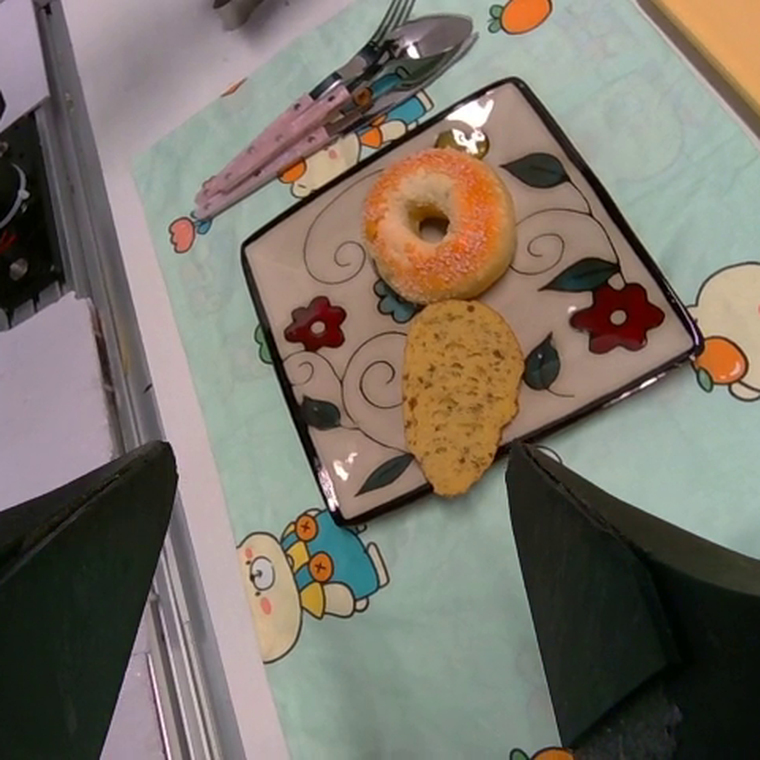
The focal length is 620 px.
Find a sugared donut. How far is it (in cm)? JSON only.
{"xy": [440, 182], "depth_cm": 34.3}
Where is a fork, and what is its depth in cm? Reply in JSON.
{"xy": [314, 106], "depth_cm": 43.9}
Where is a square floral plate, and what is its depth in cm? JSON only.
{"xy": [599, 323], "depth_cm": 32.0}
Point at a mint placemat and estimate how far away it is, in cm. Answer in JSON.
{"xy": [414, 661], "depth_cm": 32.1}
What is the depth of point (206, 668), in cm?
36.6
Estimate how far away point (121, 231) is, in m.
0.50
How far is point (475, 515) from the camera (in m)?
0.33
